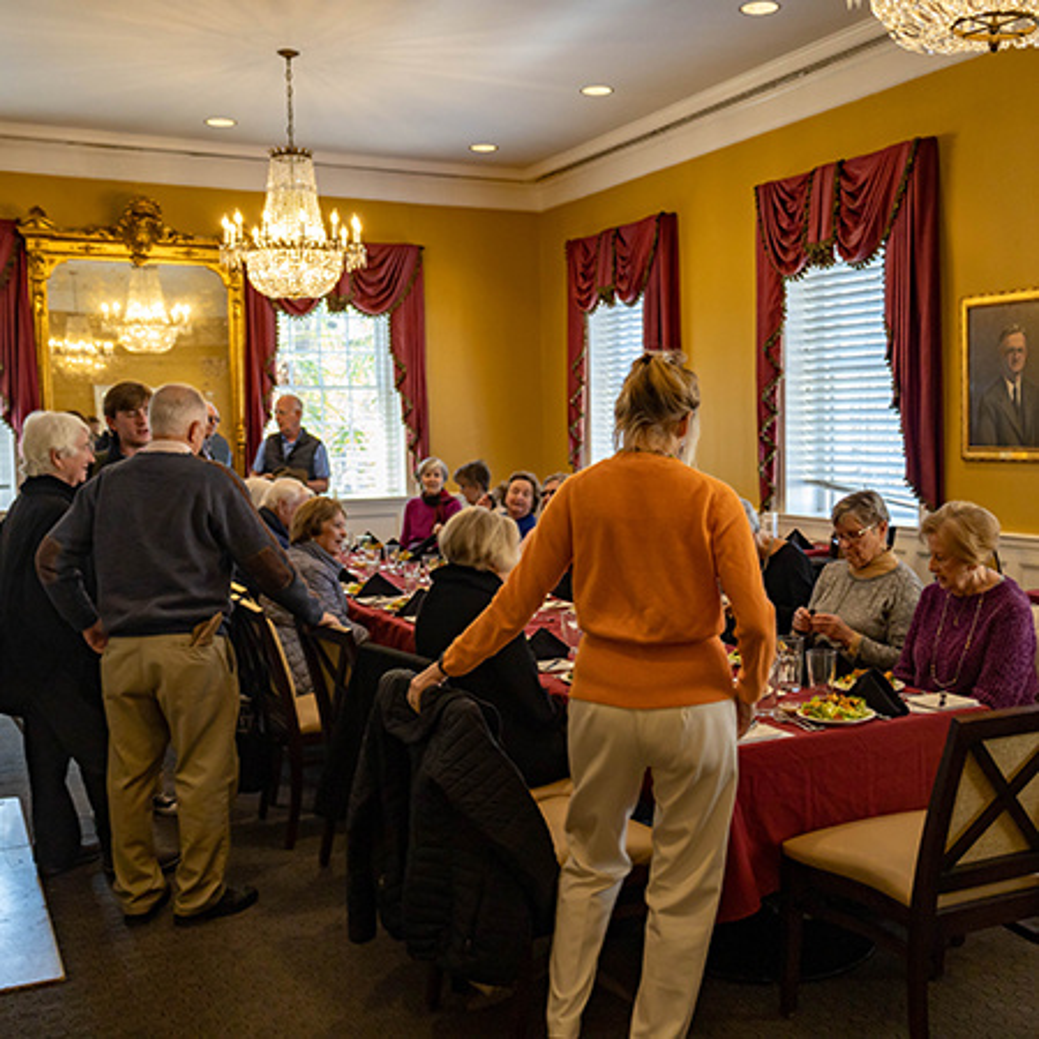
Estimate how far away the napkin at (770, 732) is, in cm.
299.7
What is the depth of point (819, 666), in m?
3.41
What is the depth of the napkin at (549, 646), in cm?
398.3
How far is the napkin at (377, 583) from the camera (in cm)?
563.7
